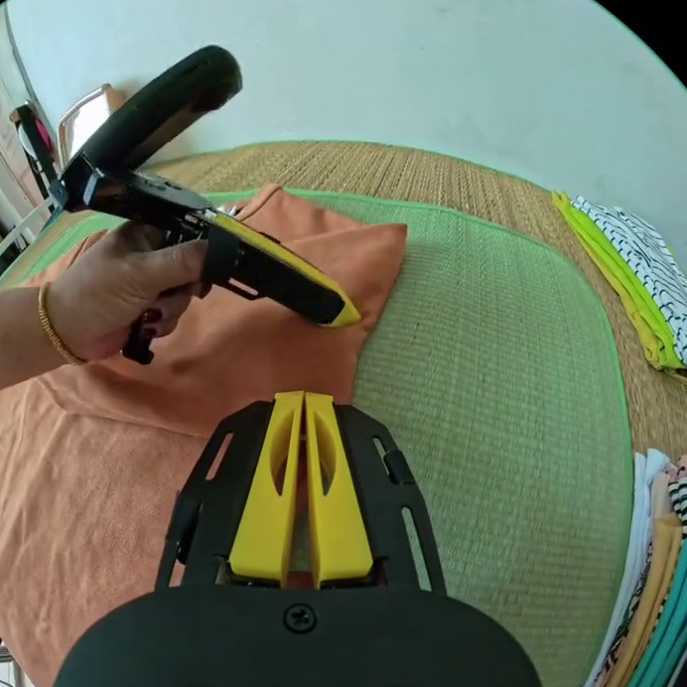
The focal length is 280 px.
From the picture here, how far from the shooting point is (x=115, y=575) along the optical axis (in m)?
0.108

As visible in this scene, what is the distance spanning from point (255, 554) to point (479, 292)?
0.996 ft

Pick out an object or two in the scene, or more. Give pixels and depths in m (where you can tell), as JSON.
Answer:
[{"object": "white wall", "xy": [417, 29]}, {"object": "green mat", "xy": [496, 365], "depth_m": 0.227}]

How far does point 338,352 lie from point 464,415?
110 millimetres

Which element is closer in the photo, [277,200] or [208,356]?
[208,356]

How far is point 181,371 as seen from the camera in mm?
217

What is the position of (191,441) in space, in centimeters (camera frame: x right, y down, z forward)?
(-11.6, 7.2, 18.2)

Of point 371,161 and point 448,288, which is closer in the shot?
point 448,288

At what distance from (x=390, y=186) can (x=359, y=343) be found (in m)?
0.342

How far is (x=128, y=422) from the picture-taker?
189 millimetres

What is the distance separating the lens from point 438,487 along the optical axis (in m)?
0.167

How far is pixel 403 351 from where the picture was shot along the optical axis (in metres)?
0.233

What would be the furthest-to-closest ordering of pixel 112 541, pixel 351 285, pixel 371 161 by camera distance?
pixel 371 161
pixel 351 285
pixel 112 541

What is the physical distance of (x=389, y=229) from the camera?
0.297 metres

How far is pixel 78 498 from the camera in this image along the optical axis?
5.51 inches

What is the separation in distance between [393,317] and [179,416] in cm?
20.5

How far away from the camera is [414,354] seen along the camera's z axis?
23.1 centimetres

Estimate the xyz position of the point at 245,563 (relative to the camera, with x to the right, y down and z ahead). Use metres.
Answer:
(-0.021, 0.049, 0.047)
